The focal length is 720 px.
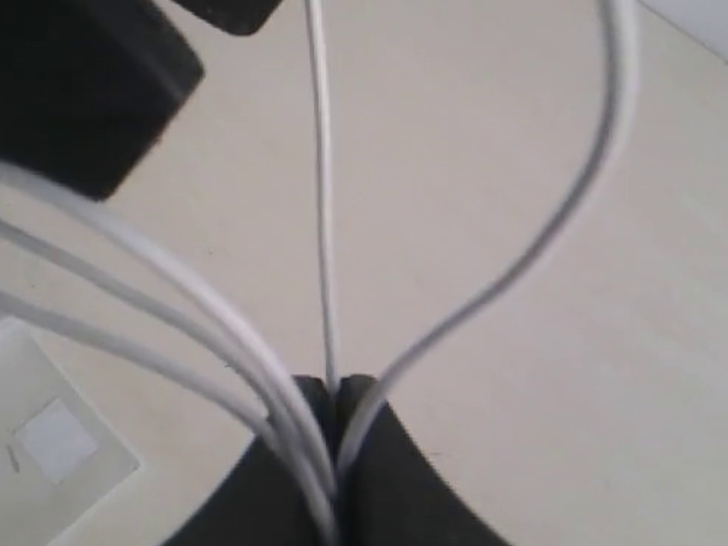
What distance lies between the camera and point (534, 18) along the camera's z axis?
19.05 inches

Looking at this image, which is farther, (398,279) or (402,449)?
(398,279)

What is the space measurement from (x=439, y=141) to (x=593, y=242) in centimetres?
10.6

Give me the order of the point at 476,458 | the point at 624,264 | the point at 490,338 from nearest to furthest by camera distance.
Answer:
1. the point at 476,458
2. the point at 490,338
3. the point at 624,264

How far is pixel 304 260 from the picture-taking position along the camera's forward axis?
1.273ft

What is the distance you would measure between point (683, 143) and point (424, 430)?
25.0 cm

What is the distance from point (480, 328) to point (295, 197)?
0.404ft

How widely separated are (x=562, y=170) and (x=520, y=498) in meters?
0.191

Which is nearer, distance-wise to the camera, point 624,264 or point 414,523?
point 414,523

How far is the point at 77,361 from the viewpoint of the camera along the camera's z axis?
1.141ft

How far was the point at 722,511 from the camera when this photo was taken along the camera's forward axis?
371 mm

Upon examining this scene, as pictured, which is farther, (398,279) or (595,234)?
(595,234)

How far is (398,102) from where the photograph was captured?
1.442ft

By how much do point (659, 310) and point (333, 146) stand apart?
0.202 m

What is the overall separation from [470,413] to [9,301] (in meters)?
0.235

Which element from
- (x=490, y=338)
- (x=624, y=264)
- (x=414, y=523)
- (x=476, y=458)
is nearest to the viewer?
(x=414, y=523)

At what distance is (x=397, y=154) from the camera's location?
0.424 metres

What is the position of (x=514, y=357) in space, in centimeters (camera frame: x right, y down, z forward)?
(7.8, 4.4, 38.5)

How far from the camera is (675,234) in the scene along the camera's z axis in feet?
1.416

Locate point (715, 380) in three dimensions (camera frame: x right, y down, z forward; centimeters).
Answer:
(18.4, 5.6, 39.8)

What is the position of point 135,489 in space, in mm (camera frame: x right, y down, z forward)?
(-103, 97, 330)

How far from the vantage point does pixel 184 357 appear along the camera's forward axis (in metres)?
0.357

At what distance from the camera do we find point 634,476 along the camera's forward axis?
1.216ft
